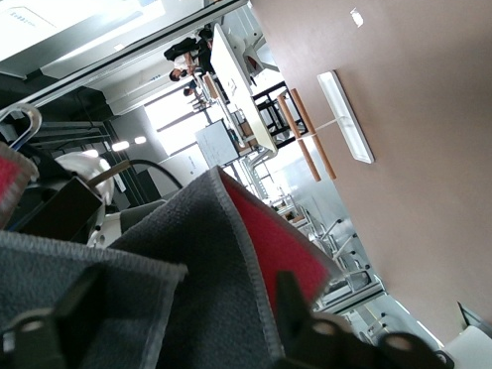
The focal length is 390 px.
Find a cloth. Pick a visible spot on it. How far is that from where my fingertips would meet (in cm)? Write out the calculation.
Where the fingertips would meet: pixel (191, 285), depth ≈ 16.4 cm
Cloth: pixel (221, 334), depth ≈ 14.7 cm
Ahead = object depth − fingertip depth = 14.7 − 16.4 = -1.7 cm
Right of the fingertips ≈ 1.3 cm
Down from the fingertips ≈ 1.3 cm
Total distance = √(ahead² + right² + down²) = √((-1.7)² + 1.3² + 1.3²) = 2.5 cm
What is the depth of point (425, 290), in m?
0.968
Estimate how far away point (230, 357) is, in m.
0.142
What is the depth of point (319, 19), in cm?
82.9
